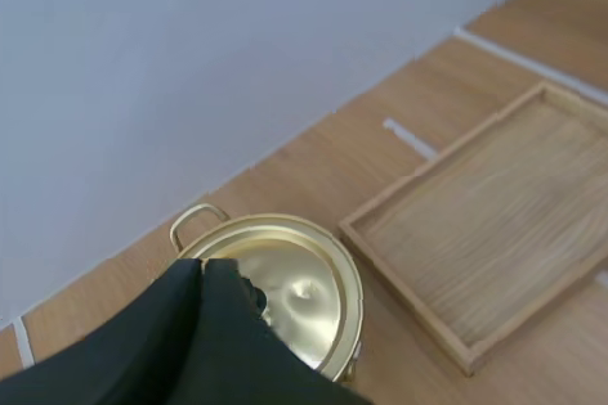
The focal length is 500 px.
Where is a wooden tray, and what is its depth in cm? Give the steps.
Location: (483, 239)
Endpoints: (464, 137), (580, 282)
Span in the image = √((580 − 464)² + (282 − 137)²) = 186 px
True span ≈ 16.3 cm
Distance = focal length × true span ÷ span in the image = 500 × 16.3 ÷ 186 = 43.8 cm
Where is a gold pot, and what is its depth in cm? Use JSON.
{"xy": [303, 268], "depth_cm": 38.8}
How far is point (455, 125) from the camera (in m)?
0.53
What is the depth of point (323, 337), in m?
0.35
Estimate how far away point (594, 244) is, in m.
0.39
